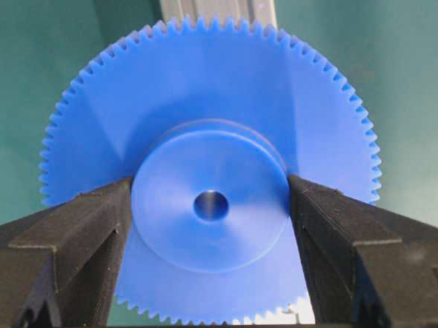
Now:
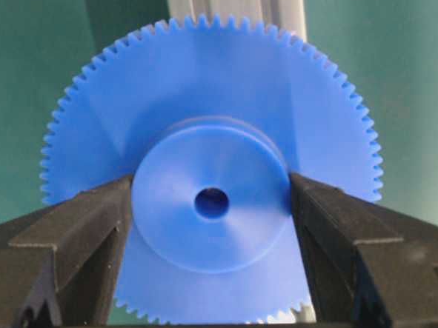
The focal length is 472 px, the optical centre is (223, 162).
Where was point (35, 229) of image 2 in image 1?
on the gripper
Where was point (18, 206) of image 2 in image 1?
[35, 179]
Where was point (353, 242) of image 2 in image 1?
on the gripper
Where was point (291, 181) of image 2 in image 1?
moved
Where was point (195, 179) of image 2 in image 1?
moved
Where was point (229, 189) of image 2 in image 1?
moved
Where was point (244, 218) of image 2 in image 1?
moved
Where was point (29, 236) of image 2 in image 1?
on the gripper
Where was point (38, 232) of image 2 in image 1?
on the gripper
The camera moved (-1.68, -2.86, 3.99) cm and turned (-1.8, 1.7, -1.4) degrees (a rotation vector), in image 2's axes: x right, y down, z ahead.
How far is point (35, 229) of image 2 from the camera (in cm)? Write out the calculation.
In image 1: it moves with the camera, so can't triangulate
Depth ~ 10.6 cm
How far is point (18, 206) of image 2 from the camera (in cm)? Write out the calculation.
In image 1: (35, 179)
Lens distortion: small
Without the rotation = (35, 179) rotated by (1.8, -1.7, 1.4) degrees = (18, 159)
Disparity in y = 159 - 206 = -47 px
Pixels from centre = 159 - 162 = -3 px
Depth = (focal length * move down - pixels from centre * move ahead) / disparity = (472 * (-2.86) - (-3) * 3.99) / (-47) = (-1349.92 - (-11.97)) / (-47) = -1337.95 / (-47) = 28.5 cm
